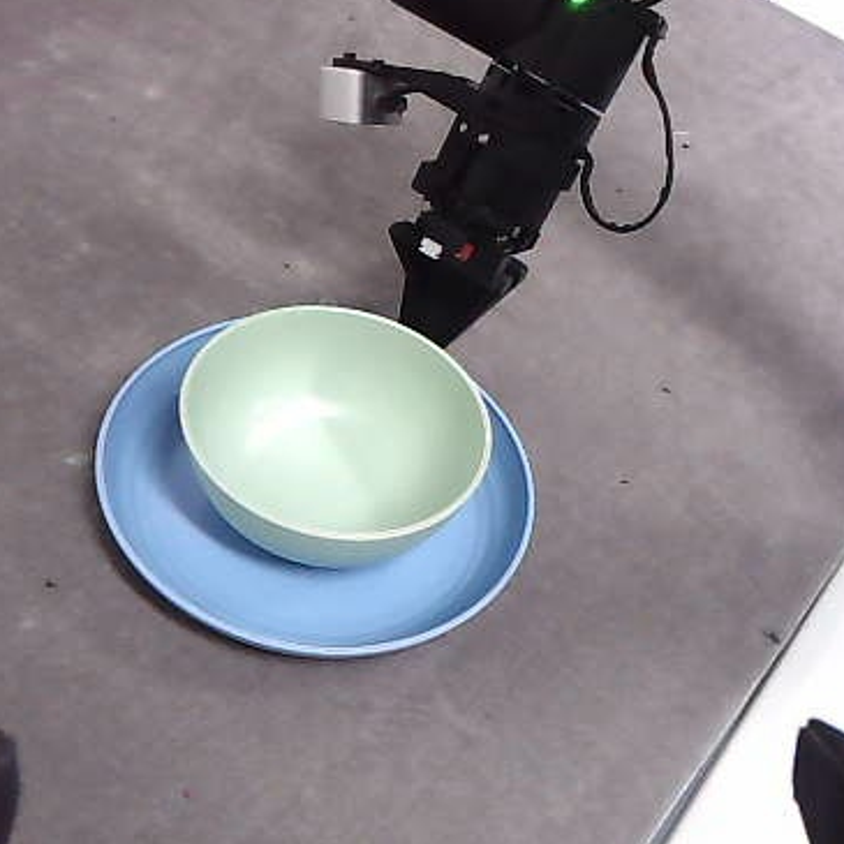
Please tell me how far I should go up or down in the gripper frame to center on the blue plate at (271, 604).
Down 5.1 in.
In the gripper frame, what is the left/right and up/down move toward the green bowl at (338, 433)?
Left 1.4 in; down 3.1 in.
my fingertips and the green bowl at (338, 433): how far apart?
15.9 in.
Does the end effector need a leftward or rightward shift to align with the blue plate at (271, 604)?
Left.
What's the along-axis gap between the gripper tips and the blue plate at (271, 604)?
12.0 in.
